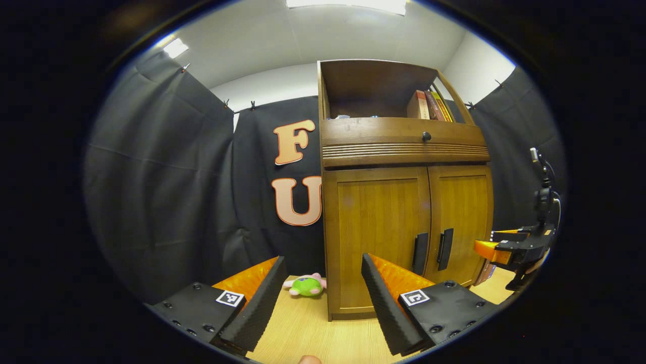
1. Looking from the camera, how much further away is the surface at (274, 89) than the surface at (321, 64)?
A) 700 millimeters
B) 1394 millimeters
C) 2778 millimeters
A)
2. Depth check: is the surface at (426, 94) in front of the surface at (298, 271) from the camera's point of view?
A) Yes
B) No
A)
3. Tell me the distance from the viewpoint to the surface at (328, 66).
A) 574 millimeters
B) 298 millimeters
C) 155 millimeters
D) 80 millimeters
A)
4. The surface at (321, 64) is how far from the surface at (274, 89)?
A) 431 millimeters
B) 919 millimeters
B)
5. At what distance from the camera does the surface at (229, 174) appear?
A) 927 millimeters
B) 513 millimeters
A)
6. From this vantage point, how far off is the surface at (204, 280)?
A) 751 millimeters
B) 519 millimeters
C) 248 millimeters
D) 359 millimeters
B)
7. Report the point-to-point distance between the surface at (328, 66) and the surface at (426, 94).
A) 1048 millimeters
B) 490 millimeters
B)
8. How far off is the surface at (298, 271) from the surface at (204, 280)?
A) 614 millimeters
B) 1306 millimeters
A)
